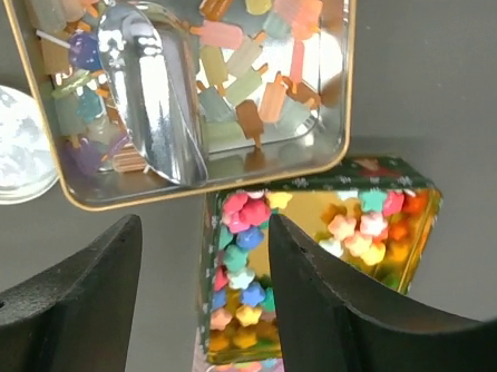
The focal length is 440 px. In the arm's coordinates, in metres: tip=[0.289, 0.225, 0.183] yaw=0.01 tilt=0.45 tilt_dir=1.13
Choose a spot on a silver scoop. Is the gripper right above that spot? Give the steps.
Silver scoop: at (145, 57)
Spot straight below the gripper: (165, 106)
Offset right in the image ~ -0.010 m
Offset up in the image ~ 0.028 m
Image right, in the arm's axes = (cos(yaw), sin(yaw)) = (cos(0.01), sin(0.01)) = (1.000, 0.010)
Image up, in the arm's axes = (-sin(yaw), cos(yaw)) = (-0.010, 1.000)
Move = offset right * image right + offset up * image up = -0.010 * (1.000, 0.010) + 0.028 * (-0.010, 1.000) = (-0.010, 0.028) m
Target = tip + move = (0.289, 0.225) + (-0.010, 0.028) = (0.279, 0.253) m
Length of the move = sqrt((-0.010)**2 + 0.028**2) = 0.030 m
Lined up (within 0.02 m)? 0.030 >= 0.02, so no
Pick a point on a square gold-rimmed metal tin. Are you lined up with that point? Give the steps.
Square gold-rimmed metal tin: at (317, 146)
Spot straight below the gripper: (165, 106)
Offset right in the image ~ 0.109 m
Offset up in the image ~ -0.043 m
Image right, in the arm's axes = (cos(yaw), sin(yaw)) = (cos(0.01), sin(0.01)) = (1.000, 0.010)
Image up, in the arm's axes = (-sin(yaw), cos(yaw)) = (-0.010, 1.000)
Move = offset right * image right + offset up * image up = 0.109 * (1.000, 0.010) + (-0.043) * (-0.010, 1.000) = (0.109, -0.042) m
Target = tip + move = (0.289, 0.225) + (0.109, -0.042) = (0.398, 0.183) m
Length of the move = sqrt(0.109**2 + (-0.042)**2) = 0.117 m
Lined up (within 0.02 m)? 0.117 >= 0.02, so no
